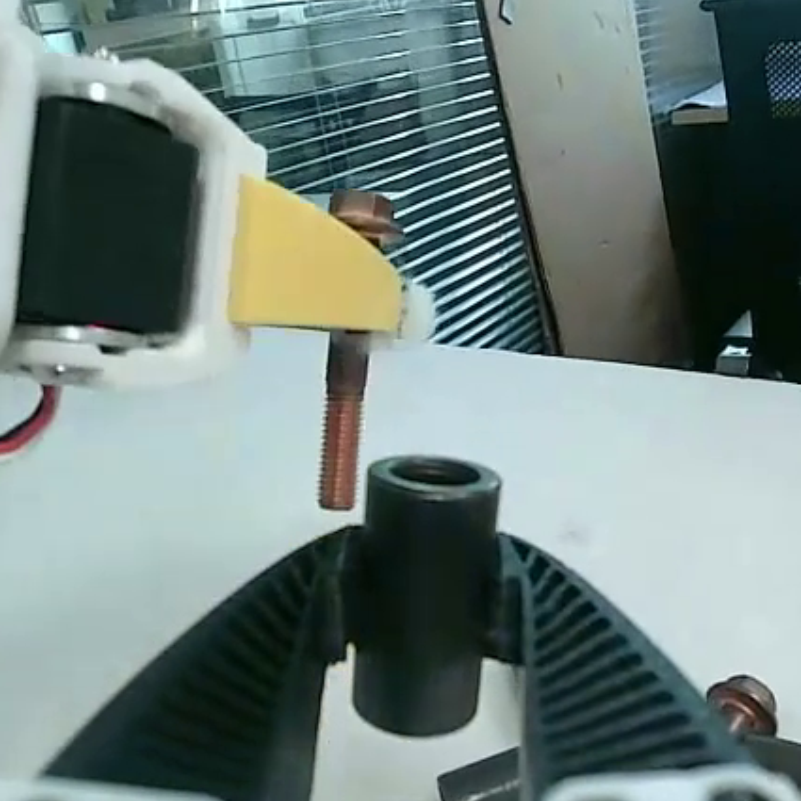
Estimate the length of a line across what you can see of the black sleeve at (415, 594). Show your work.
Real size ≈ 2.0 cm
Edge pixels: (355, 585), (497, 607)
Size in the image = sqrt((497 - 355)^2 + (607 - 585)^2) = 144 px
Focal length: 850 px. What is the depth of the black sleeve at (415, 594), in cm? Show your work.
Distance from the camera = focal length * real size / size in the image = 850 * 2.0 / 144 = 11.8 cm
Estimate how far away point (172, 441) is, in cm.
47.1
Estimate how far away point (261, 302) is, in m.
0.148
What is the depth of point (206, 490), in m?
0.414
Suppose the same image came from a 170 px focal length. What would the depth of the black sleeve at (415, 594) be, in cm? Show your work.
Distance from the camera = focal length * real size / size in the image = 170 * 2.0 / 144 = 2.4 cm
